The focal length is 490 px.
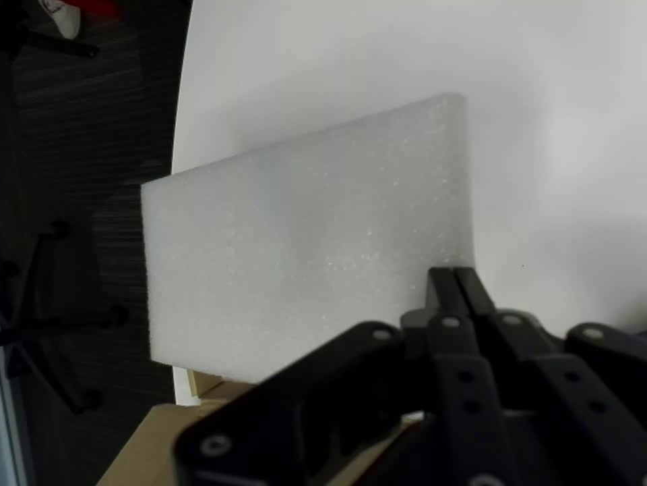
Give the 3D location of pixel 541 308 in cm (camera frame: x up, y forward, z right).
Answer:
(-4.5, 33.1, 15.0)

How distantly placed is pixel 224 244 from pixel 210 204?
2.4 centimetres

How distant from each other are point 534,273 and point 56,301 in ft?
6.40

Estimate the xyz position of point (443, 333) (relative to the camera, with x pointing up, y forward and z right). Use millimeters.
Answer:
(-22, 121, 30)

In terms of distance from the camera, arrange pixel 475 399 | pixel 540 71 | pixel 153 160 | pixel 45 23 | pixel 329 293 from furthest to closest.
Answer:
pixel 45 23, pixel 153 160, pixel 540 71, pixel 329 293, pixel 475 399

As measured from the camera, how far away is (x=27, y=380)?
6.861ft

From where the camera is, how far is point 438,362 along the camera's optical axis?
101 mm

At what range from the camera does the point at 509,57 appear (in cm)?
31.5

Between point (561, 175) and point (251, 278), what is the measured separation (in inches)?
8.23

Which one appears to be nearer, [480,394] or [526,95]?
[480,394]

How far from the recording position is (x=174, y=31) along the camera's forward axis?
1429 mm

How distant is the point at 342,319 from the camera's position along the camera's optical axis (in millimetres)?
213

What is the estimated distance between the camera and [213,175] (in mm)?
272

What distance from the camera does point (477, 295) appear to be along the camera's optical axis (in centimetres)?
14.3

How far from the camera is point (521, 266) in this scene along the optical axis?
334 mm

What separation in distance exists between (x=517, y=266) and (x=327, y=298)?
0.18 meters

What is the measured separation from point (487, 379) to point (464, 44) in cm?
29.0

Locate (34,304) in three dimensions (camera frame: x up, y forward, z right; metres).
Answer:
(-0.234, 1.983, -1.103)

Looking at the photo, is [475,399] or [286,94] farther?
[286,94]

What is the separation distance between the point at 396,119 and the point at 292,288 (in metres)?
0.09

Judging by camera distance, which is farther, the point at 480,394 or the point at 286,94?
the point at 286,94

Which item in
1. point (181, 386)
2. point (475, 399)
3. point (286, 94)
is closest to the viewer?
point (475, 399)

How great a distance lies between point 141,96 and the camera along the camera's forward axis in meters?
1.53
